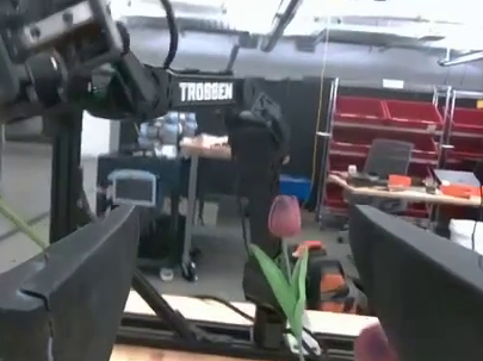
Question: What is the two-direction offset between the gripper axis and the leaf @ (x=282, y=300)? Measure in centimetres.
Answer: 6.8 centimeters to the right, 23.8 centimeters down

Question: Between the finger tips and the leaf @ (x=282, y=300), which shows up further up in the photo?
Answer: the finger tips

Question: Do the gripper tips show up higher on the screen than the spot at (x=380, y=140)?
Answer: no

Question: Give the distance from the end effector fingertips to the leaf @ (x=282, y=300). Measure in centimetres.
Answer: 34.2 centimeters

